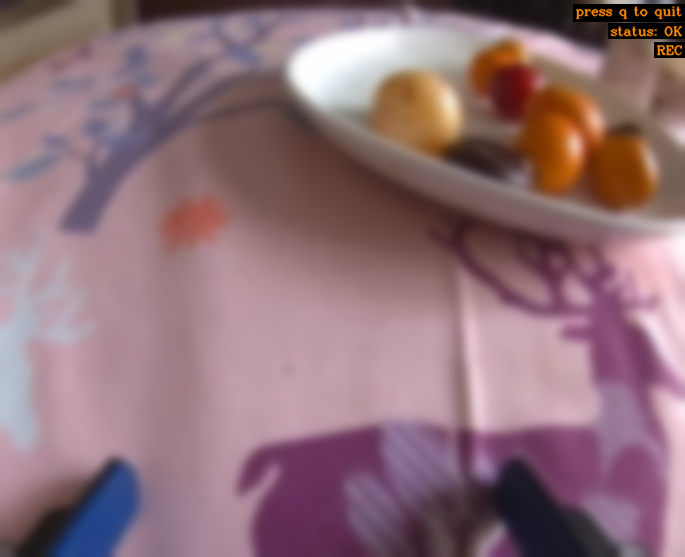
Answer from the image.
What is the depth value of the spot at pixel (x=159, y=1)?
Roughly 34.0 inches
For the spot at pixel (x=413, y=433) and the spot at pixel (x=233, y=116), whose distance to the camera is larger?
The spot at pixel (x=233, y=116)
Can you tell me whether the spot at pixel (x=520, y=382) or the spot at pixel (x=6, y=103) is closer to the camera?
The spot at pixel (x=520, y=382)
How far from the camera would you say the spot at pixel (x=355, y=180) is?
Roughly 7.8 inches
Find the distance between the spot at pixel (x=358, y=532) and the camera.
Roughly 3.8 inches
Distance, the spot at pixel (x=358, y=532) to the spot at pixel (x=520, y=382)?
Roughly 2.8 inches
